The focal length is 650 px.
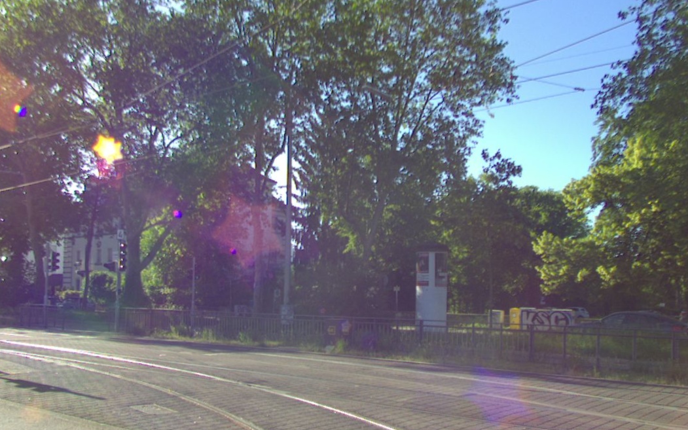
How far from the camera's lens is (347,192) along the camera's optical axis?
30469 mm

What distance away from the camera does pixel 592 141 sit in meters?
48.9

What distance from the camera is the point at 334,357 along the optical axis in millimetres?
15961

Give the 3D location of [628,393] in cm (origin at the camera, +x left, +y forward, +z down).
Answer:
(-449, 1057, 276)

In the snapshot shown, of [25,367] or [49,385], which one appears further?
[25,367]

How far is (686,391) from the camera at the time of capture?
10.9m

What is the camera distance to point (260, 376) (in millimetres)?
11586

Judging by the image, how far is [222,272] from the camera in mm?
57349

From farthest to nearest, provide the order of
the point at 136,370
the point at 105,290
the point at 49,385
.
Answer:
the point at 105,290, the point at 136,370, the point at 49,385

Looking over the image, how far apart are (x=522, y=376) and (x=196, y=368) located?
6.33m

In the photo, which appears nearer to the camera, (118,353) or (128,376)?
(128,376)

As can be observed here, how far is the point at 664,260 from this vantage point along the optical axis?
36.6 m

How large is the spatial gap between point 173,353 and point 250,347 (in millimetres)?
2492

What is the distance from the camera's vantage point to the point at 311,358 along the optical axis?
15639 mm

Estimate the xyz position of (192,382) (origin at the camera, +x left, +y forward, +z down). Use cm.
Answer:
(248, 1033, 266)

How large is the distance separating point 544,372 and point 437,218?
4097 cm

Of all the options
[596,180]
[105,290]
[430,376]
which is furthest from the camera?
[105,290]

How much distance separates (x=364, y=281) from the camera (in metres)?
29.7

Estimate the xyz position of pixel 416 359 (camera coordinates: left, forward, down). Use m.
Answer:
(-1.66, 15.03, 3.26)

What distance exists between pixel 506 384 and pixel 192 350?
921cm

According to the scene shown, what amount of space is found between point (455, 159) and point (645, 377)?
53.5ft

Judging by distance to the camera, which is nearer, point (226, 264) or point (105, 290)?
point (226, 264)

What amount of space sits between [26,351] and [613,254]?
3181cm
